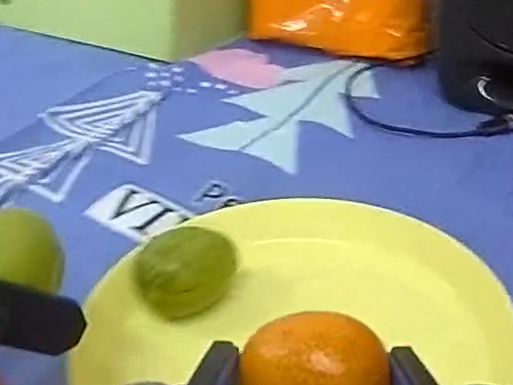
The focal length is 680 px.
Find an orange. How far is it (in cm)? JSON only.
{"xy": [313, 373], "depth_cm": 12.3}
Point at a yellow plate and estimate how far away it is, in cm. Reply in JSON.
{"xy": [375, 265], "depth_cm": 32.5}
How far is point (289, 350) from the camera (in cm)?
12.6
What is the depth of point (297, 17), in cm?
51.2
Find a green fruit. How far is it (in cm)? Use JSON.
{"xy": [187, 265], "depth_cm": 28.9}
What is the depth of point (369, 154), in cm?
40.7
